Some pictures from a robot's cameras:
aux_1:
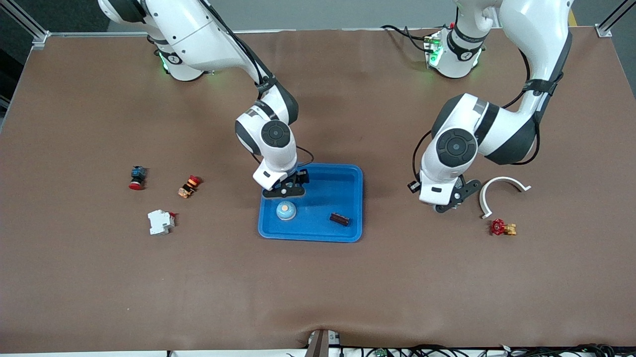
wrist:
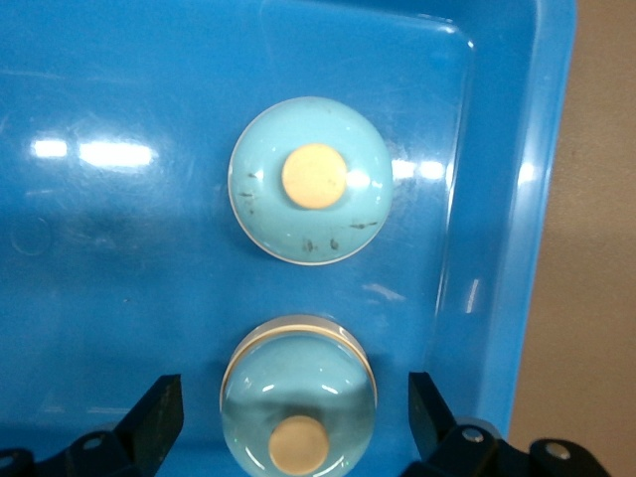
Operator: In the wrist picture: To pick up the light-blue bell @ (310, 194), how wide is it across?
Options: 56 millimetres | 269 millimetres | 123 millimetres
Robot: 56 millimetres
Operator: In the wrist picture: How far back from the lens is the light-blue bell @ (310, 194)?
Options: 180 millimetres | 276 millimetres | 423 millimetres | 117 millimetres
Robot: 117 millimetres
